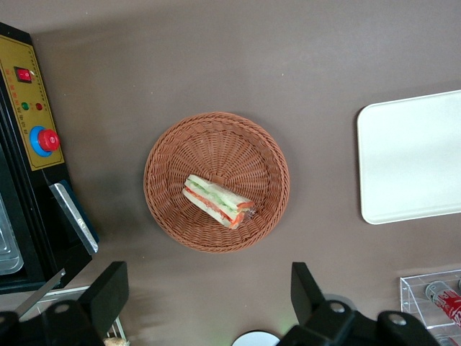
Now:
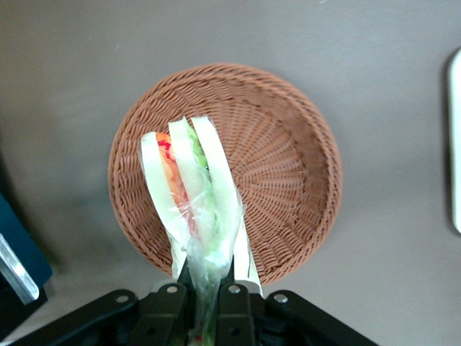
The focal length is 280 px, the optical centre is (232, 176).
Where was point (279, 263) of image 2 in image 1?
[250, 235]
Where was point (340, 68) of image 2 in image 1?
[293, 114]
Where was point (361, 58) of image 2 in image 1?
[306, 109]
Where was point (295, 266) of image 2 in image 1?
[260, 237]
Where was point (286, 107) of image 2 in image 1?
[257, 139]
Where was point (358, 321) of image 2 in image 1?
hidden
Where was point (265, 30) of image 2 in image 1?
[247, 89]
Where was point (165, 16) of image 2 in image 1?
[184, 76]
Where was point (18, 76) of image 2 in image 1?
[83, 107]
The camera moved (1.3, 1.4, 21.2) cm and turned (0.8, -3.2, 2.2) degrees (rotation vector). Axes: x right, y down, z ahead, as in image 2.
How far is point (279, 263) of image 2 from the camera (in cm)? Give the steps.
Same point in image 1: (250, 235)
Lens distortion: small
Corrected for the turn = (250, 235) rotated by (-0.8, 3.2, -2.2) degrees = (268, 238)
Shift in y = 238 − 263 = -25 px
Pixels from centre = 238 − 176 = 62 px
Depth = (focal length × move down − pixels from centre × move ahead) ÷ shift = (280 × 1.4 − 62 × 21.2) ÷ (-25) = (392 − 1314.4) ÷ (-25) = -922.4 ÷ (-25) = 36.9 cm
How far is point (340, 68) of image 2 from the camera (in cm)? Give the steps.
Same point in image 1: (293, 114)
Lens distortion: small
Corrected for the turn = (293, 114) rotated by (-0.8, 3.2, -2.2) degrees = (307, 115)
Shift in y = 115 − 68 = 47 px
Pixels from centre = 115 − 176 = -61 px
Depth = (focal length × move down − pixels from centre × move ahead) ÷ shift = (280 × 1.4 − (-61) × 21.2) ÷ 47 = (392 − (-1293.2)) ÷ 47 = 1685.2 ÷ 47 = 35.9 cm
